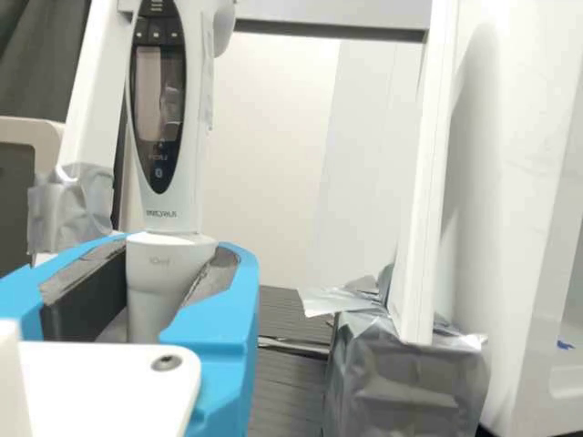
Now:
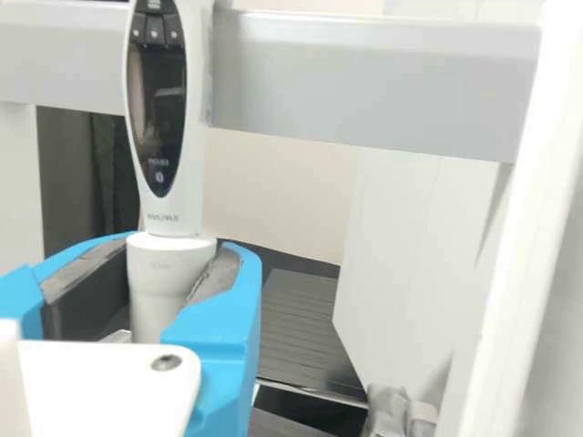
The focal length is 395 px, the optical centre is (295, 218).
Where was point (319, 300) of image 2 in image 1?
[286, 300]
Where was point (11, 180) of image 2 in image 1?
[111, 64]
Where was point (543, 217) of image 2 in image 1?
[445, 46]
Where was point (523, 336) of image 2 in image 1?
[443, 107]
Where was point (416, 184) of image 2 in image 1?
[371, 132]
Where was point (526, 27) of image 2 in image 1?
out of view
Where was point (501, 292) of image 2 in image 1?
[430, 87]
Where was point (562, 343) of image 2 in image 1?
[470, 161]
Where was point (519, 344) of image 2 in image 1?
[442, 112]
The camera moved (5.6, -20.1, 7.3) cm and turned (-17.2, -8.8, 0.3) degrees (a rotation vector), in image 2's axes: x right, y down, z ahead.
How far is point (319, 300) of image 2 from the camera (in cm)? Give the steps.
Match in image 1: (286, 300)
Lens distortion: small
Corrected for the turn = (286, 300) rotated by (17.2, 8.8, -0.3) degrees = (347, 180)
Parallax in y = 180 - 300 = -120 px
Pixels from centre = 180 - 218 = -38 px
Depth = (focal length * move down - pixels from centre * move ahead) / parallax = (395 * (-20.1) - (-38) * 7.3) / (-120) = (-7939.5 - (-277.4)) / (-120) = -7662.1 / (-120) = 63.9 cm
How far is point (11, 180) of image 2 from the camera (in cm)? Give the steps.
Match in image 1: (111, 64)
Lens distortion: small
Corrected for the turn = (111, 64) rotated by (17.2, 8.8, -0.3) degrees = (154, -79)
Parallax in y = -79 - 180 = -259 px
Pixels from centre = -79 - 218 = -297 px
Depth = (focal length * move down - pixels from centre * move ahead) / parallax = (395 * (-20.1) - (-297) * 7.3) / (-259) = (-7939.5 - (-2168.1)) / (-259) = -5771.4 / (-259) = 22.3 cm
